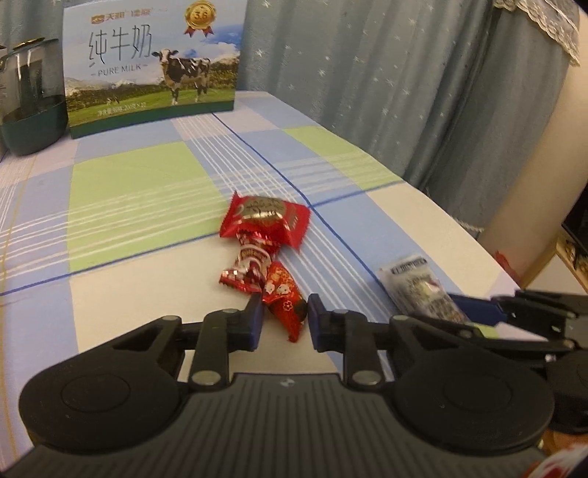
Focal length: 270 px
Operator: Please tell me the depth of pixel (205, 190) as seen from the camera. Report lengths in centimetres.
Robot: Its depth is about 25.1 cm.
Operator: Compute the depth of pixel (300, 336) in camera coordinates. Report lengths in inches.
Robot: Estimated at 6.4 in.
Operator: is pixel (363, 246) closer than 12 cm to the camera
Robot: no
